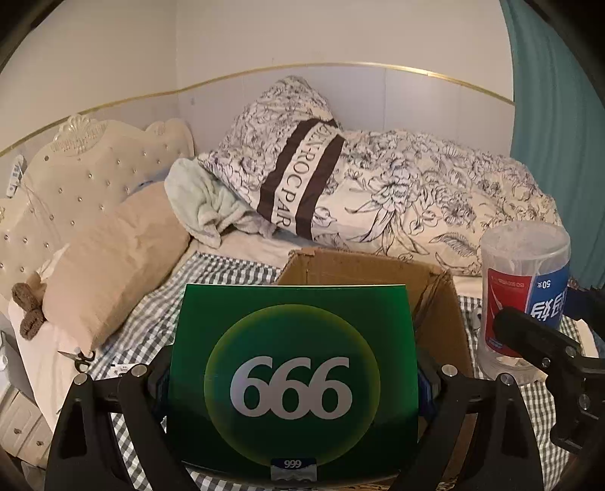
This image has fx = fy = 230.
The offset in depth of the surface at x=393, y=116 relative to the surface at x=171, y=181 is 0.293m.
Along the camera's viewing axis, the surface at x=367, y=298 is 0.081m out.
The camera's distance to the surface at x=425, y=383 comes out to 0.064m.
